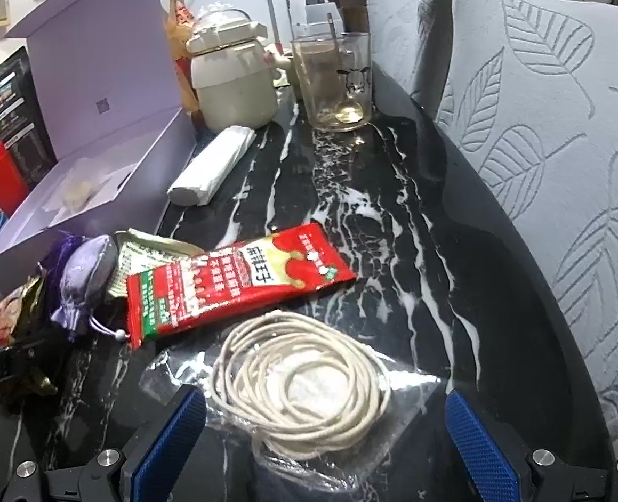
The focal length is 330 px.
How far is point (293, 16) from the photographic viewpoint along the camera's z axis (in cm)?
75.0

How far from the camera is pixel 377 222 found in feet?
0.73

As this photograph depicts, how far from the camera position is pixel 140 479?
0.06m

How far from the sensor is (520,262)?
0.18 m

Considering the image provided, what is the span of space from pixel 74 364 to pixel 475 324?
0.26 meters

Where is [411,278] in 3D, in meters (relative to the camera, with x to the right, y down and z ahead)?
(0.059, 0.015, 0.183)

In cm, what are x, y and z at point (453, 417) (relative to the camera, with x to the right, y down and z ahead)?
(5.2, 5.9, 9.9)

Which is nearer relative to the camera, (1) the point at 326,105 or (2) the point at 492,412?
(2) the point at 492,412

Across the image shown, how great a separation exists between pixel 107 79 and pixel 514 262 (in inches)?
18.88

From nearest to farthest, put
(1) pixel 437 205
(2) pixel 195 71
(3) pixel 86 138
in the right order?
(1) pixel 437 205 → (2) pixel 195 71 → (3) pixel 86 138

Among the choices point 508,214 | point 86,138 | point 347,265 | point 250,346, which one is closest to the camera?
point 250,346

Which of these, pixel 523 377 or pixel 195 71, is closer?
pixel 523 377

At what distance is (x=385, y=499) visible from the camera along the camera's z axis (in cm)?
10.0

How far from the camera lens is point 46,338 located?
16.2cm

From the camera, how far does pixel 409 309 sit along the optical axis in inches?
6.58

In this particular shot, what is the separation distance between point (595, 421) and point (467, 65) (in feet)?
1.22

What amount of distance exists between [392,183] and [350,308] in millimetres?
130

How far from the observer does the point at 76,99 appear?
33.2cm

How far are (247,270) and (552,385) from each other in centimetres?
17.7

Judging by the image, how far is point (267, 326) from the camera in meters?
0.17

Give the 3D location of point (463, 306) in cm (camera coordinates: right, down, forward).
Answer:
(8.4, 2.8, 16.3)

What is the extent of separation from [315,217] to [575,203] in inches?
8.00

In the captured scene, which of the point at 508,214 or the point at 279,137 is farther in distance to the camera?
the point at 279,137
